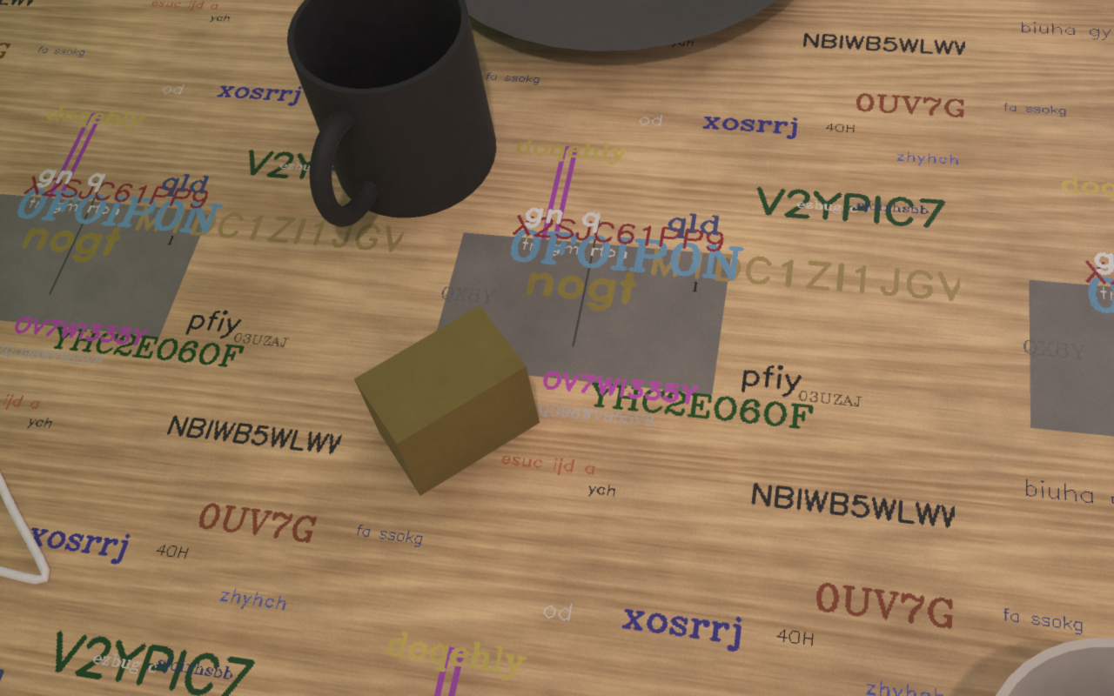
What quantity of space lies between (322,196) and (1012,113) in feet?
1.123

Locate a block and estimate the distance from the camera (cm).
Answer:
(450, 399), 52.1 cm

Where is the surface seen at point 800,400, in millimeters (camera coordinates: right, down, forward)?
(107, 23, 559)

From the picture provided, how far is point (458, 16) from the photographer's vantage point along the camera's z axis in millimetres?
606

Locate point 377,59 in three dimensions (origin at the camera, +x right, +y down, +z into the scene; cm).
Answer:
(-9.3, -14.9, 65.3)

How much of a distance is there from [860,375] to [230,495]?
28.5 cm

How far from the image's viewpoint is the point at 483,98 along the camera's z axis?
2.033 ft

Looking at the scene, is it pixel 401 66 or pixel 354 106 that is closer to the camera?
pixel 354 106

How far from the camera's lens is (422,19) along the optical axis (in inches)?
24.85

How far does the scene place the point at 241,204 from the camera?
0.654 meters

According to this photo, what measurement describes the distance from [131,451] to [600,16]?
334mm

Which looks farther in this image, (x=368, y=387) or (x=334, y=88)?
(x=334, y=88)

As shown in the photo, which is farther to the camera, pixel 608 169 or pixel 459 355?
pixel 608 169

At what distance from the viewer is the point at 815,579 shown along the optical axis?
20.24 inches

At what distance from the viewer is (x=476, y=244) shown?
24.58 inches

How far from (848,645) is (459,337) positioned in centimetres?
20.1

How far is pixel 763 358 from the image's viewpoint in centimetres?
57.2

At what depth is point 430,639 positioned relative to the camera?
1.700 feet
